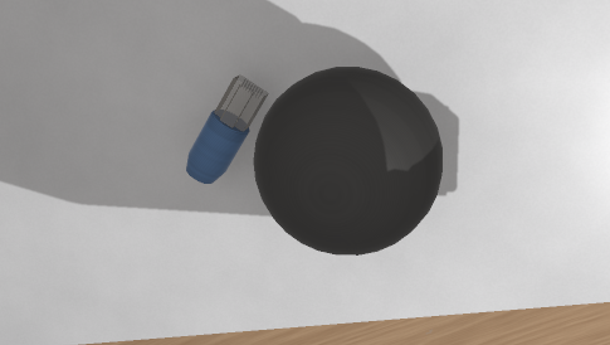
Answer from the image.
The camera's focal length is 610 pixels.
> If I'm looking through this camera, how far away is the plug @ <225, 130>? Tell me briefly.
The plug @ <225, 130> sits about 8.3in away.
> Using depth, how far is the ball @ <349, 160> from the point at <522, 297>? Tell me briefly.
Roughly 4.1in in a straight line.
> If you stretched a string from the plug @ <225, 130> straight to the point at <257, 272>, how long would it be? Tell me briefly.
About 2.5in, straight-line.
> Tell me how far into the scene the point at <43, 344> sits, measured from the camera. Tell me briefly.
11.0in.
> What distance is the point at <289, 82> from the camera at? Tell me briefly.
Around 8.5in.
